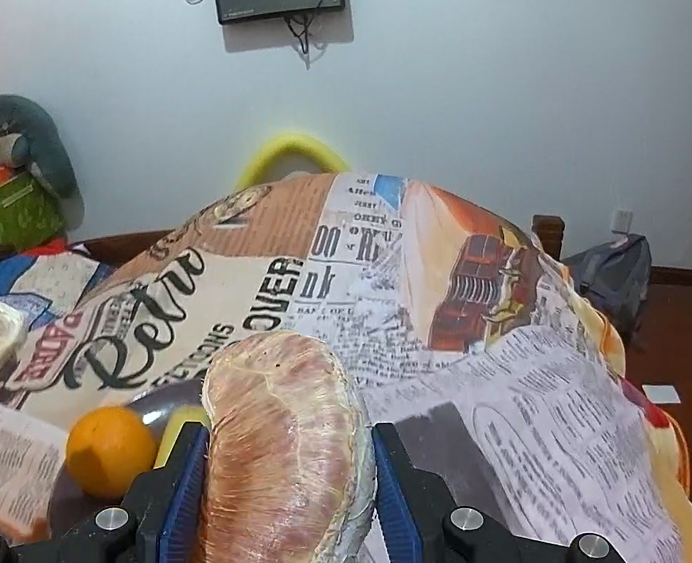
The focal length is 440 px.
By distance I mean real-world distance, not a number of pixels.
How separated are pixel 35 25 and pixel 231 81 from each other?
868 millimetres

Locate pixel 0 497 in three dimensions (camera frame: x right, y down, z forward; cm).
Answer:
(-24.3, 15.0, 21.3)

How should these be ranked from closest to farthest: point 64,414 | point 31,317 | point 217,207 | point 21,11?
1. point 64,414
2. point 217,207
3. point 31,317
4. point 21,11

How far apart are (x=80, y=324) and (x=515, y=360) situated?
44.3cm

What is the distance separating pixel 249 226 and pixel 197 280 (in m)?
0.12

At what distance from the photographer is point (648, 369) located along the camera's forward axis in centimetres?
116.8

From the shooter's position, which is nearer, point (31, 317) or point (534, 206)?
point (31, 317)

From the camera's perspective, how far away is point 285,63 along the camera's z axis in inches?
51.13

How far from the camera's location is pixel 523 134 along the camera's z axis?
1366 millimetres

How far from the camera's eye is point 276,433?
10.3 cm

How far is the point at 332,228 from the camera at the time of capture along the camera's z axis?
23.08 inches

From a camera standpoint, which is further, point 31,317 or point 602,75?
point 602,75

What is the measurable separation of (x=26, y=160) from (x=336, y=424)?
69.28 inches

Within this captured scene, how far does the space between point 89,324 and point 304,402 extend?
1.359 feet

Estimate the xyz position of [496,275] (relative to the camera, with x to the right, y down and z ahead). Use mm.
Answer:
(181, -11, 507)

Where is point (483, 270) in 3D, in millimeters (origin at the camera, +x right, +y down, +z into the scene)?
(168, -16, 518)

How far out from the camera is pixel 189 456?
0.09m

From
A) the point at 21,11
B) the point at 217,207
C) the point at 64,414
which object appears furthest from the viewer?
the point at 21,11

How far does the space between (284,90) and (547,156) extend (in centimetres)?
91.7

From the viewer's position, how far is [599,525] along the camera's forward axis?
0.22 metres

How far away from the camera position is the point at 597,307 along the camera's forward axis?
1.19 m

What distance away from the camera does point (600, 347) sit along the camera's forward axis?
478 millimetres

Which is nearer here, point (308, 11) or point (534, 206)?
point (308, 11)
